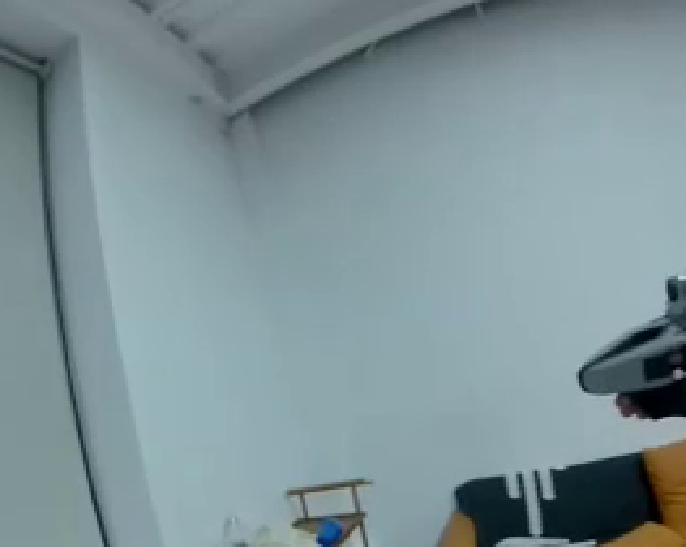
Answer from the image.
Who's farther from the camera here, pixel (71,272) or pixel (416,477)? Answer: pixel (416,477)
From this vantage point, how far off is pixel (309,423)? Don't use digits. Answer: one hundred seventy-one centimetres
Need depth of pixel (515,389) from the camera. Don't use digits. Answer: one hundred fifty-five centimetres
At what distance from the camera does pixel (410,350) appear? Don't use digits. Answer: one hundred sixty-nine centimetres
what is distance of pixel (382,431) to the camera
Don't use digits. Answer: one hundred sixty-four centimetres
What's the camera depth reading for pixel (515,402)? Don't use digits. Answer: one hundred fifty-four centimetres
